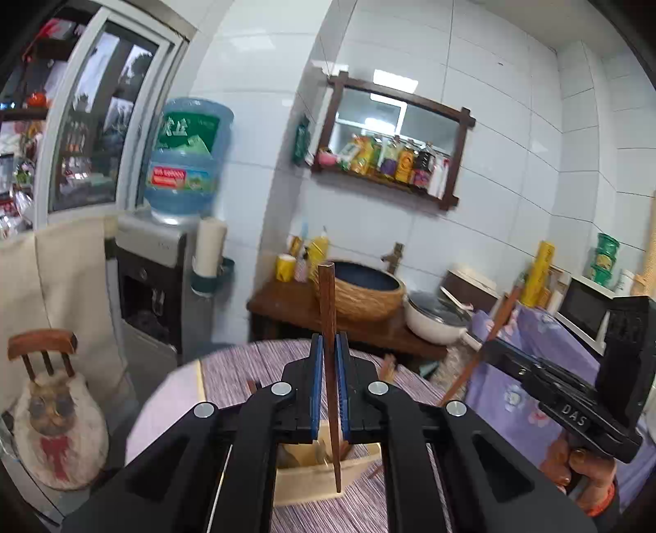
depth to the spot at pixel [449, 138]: 103.7 centimetres.
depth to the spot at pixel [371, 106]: 103.6 centimetres.
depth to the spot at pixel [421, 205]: 115.8 centimetres.
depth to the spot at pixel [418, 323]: 88.3 centimetres.
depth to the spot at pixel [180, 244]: 62.8 centimetres.
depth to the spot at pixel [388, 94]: 97.3 centimetres.
